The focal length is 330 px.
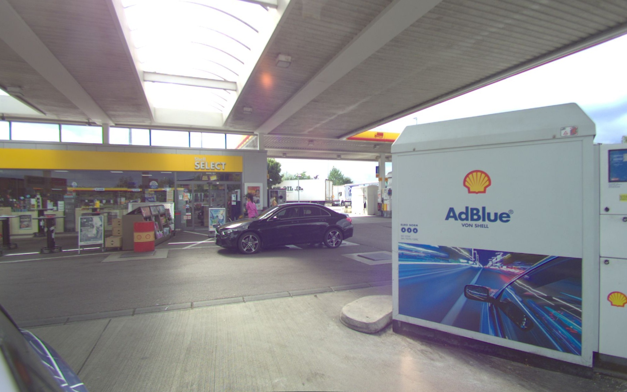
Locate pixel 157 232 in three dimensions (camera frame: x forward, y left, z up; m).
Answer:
(12.07, 5.59, -1.35)

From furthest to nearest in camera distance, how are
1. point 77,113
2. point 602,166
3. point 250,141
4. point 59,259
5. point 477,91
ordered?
point 250,141, point 77,113, point 59,259, point 477,91, point 602,166

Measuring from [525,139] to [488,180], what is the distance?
1.49ft

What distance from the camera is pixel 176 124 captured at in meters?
15.2

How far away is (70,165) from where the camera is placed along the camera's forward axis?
1417 centimetres

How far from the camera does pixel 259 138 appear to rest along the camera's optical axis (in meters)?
17.3

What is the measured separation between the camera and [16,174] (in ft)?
48.7

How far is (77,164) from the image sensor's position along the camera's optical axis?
14.3 metres

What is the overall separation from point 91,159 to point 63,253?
585 cm

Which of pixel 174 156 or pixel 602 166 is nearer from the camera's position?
pixel 602 166

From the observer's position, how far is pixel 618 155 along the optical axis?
8.72 ft

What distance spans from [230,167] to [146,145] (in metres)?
3.94

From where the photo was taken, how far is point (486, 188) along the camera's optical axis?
10.2 feet

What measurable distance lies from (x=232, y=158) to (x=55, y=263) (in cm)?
930

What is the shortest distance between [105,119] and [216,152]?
15.9ft

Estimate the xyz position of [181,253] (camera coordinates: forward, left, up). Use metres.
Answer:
(9.95, 3.88, -1.73)

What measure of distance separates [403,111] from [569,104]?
4.75 feet

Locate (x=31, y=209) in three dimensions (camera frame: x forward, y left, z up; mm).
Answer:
(13881, 11792, -613)

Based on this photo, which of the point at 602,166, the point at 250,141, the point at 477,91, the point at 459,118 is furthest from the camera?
the point at 250,141

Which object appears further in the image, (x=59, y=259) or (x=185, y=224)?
(x=185, y=224)

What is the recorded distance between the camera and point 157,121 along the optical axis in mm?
14966

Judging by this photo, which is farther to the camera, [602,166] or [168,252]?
[168,252]

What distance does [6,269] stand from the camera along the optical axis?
7.84 metres
